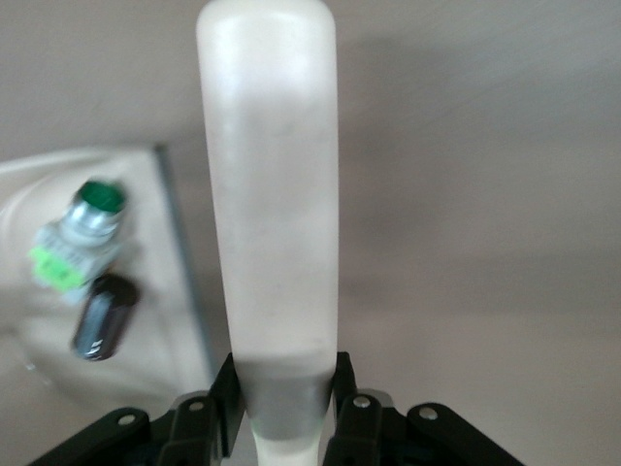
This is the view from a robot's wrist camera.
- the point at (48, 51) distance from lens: 21.3 centimetres
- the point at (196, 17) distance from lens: 19.5 centimetres
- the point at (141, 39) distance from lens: 20.2 centimetres
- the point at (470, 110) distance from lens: 18.9 centimetres
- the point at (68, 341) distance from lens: 28.2 centimetres
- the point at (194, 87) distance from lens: 20.6 centimetres
